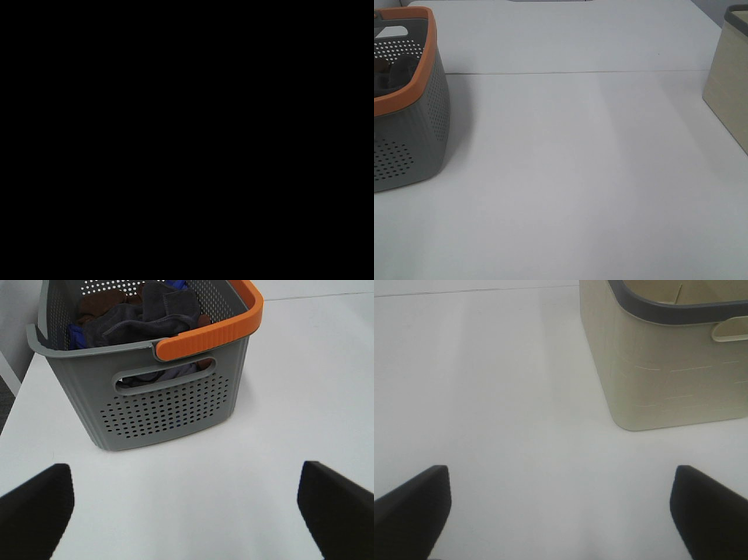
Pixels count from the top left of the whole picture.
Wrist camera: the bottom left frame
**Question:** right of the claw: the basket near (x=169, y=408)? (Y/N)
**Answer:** N

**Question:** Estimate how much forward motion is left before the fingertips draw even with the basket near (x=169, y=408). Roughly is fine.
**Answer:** about 25 centimetres

